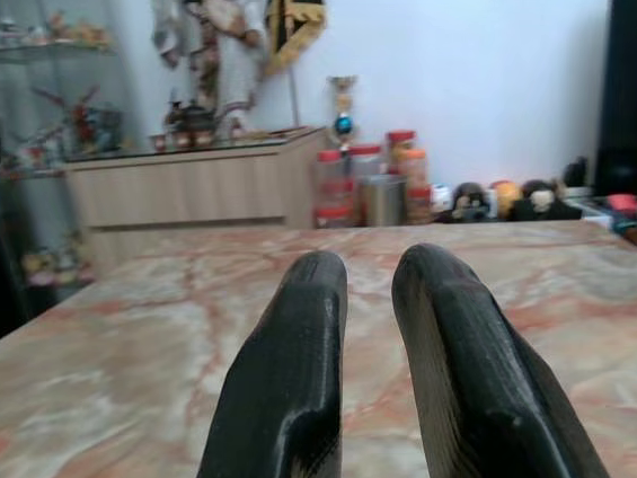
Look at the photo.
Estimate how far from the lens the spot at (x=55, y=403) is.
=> About 44.7cm
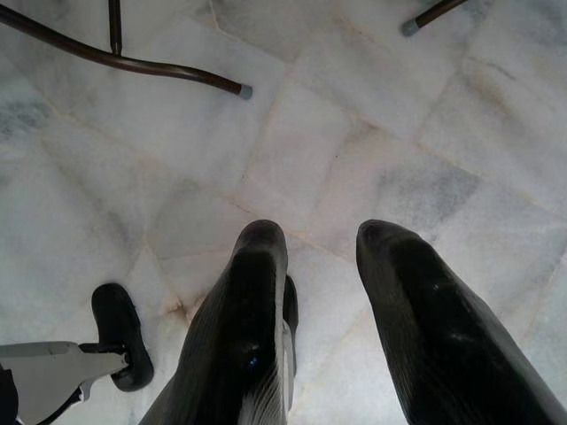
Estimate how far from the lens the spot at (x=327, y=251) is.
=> About 63.6cm
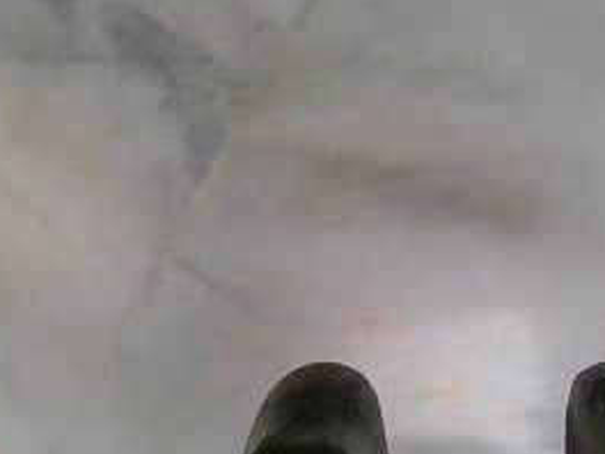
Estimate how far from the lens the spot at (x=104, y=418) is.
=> About 65.1cm
